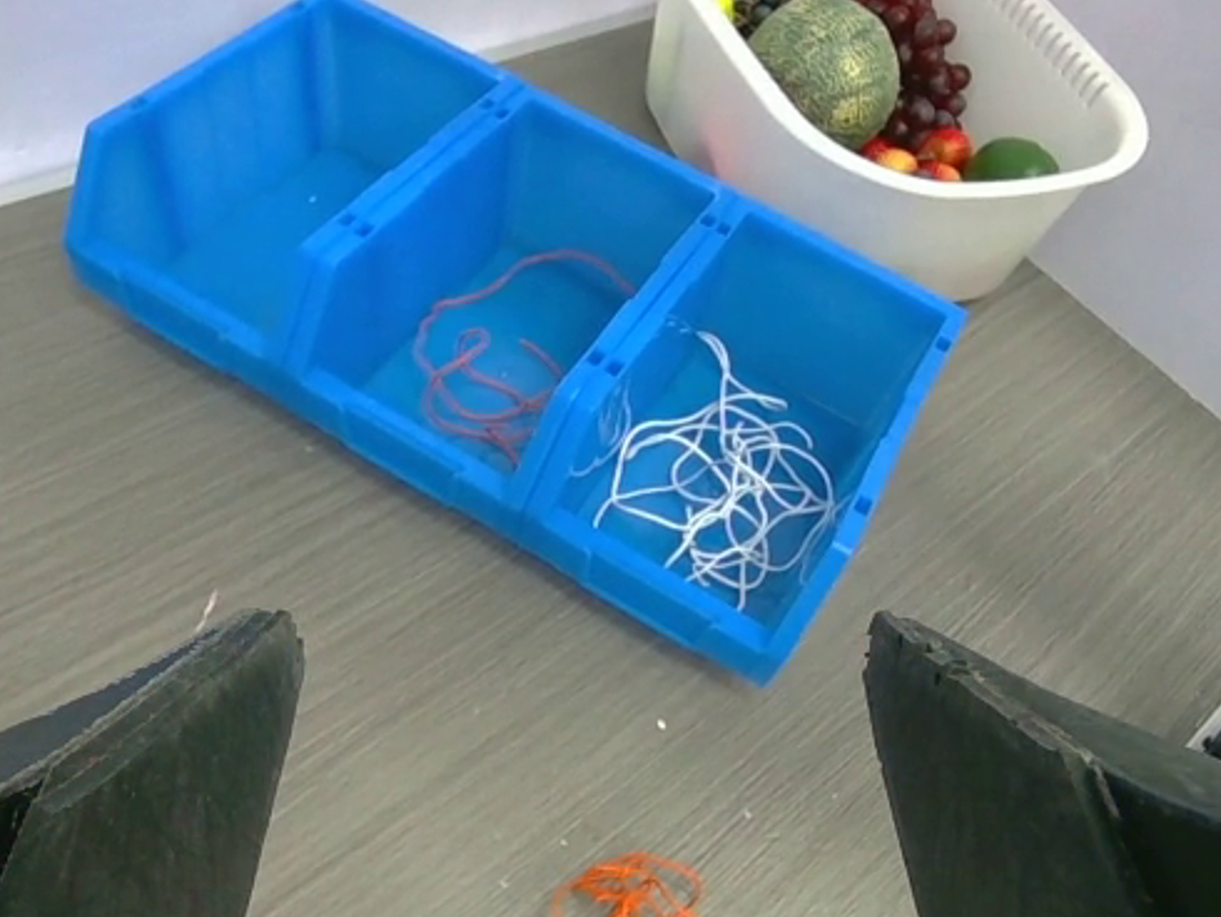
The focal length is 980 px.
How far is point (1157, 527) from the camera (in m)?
0.655
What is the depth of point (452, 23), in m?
0.788
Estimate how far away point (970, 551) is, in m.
0.611
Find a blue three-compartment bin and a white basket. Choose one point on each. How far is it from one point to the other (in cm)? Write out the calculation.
Blue three-compartment bin: pixel (337, 173), depth ≈ 68.3 cm
White basket: pixel (953, 235), depth ≈ 61.6 cm
Difference across the image ≈ 41.2 cm
Depth difference = 68.3 − 61.6 = 6.7 cm
Distance = √(difference across the image² + depth difference²) = √(41.2² + 6.7²) = 41.7 cm
